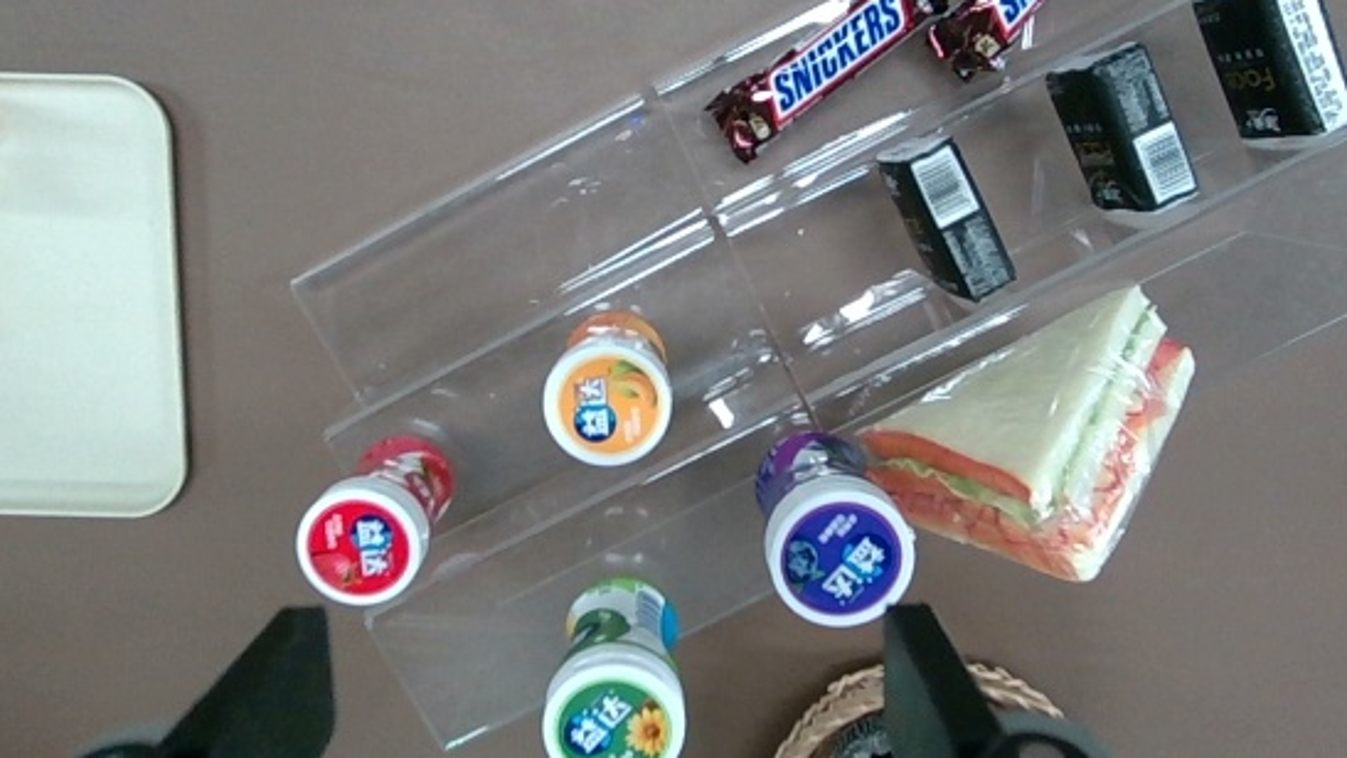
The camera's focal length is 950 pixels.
I want to know how far the sandwich located at [1023, 458] is from the camera.
Options: 0.335 m | 0.168 m

0.335 m

Determine the physical width of the sandwich located at [1023, 458].
Options: 0.149 m | 0.092 m

0.092 m

Give me the longest visible dimension of the sandwich located at [1023, 458].
Options: 0.292 m | 0.135 m

0.135 m

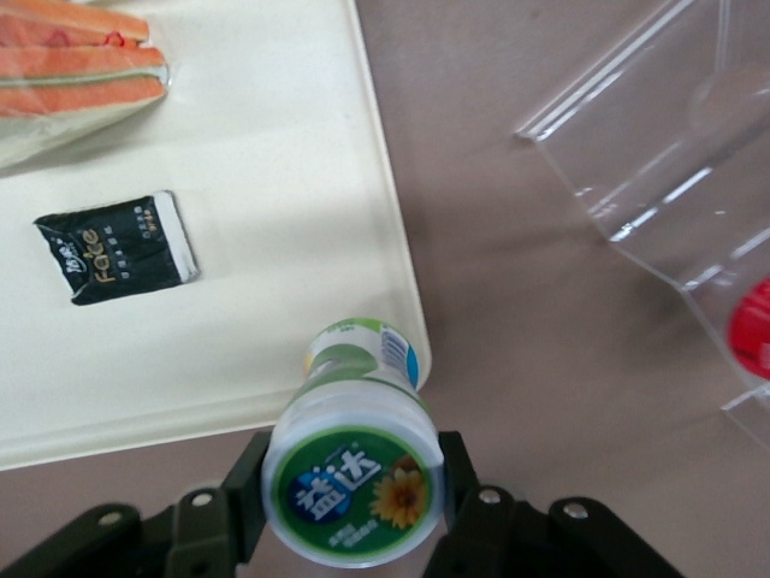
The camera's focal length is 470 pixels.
I want to know how far the black packet is from the camera.
Options: 0.572 m | 0.262 m

0.262 m

Determine the physical width of the black packet.
Options: 0.071 m | 0.115 m

0.071 m

